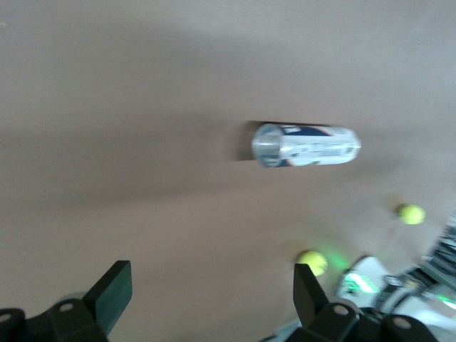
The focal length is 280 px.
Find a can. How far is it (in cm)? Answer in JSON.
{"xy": [279, 145], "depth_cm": 45.1}
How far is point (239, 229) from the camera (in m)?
0.599
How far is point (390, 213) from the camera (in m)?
0.976
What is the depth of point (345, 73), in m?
0.534
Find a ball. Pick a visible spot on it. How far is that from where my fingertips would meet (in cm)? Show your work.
Where the fingertips would meet: pixel (212, 278), depth ≈ 16.4 cm
Ball: pixel (312, 258), depth ≈ 75.9 cm
Forward = object depth - fingertip depth = 75.9 - 16.4 = 59.5 cm
Right of the fingertips ≈ 23.7 cm
Down from the fingertips ≈ 17.0 cm
Straight-line distance = √(forward² + right² + down²) = √(59.5² + 23.7² + 17.0²) = 66.3 cm
